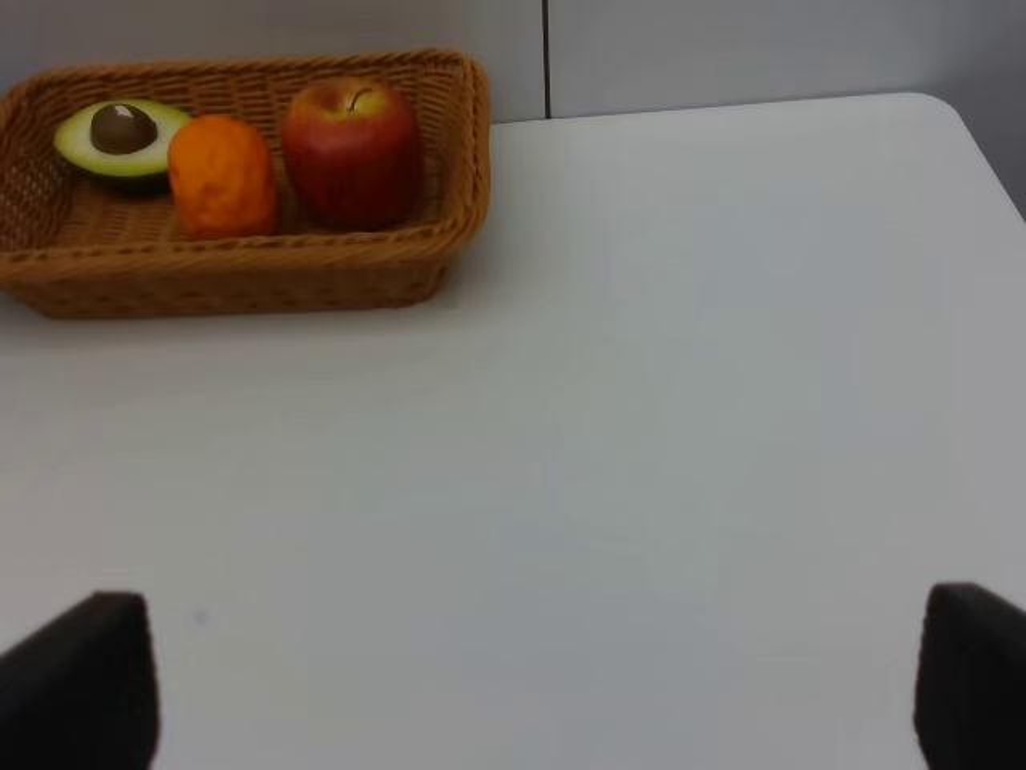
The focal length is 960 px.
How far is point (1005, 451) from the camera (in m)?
0.459
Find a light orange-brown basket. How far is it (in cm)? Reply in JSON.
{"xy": [87, 252], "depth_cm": 49.7}
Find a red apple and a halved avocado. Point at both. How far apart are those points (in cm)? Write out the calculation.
Red apple: at (350, 135), depth: about 53.1 cm
Halved avocado: at (116, 143), depth: about 58.3 cm
Difference across the image: about 14.8 cm
Depth difference = 58.3 - 53.1 = 5.2 cm
Total distance = sqrt(difference across the image^2 + depth difference^2) = sqrt(14.8^2 + 5.2^2) = 15.7 cm
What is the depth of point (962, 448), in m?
0.461
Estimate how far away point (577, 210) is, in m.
0.607
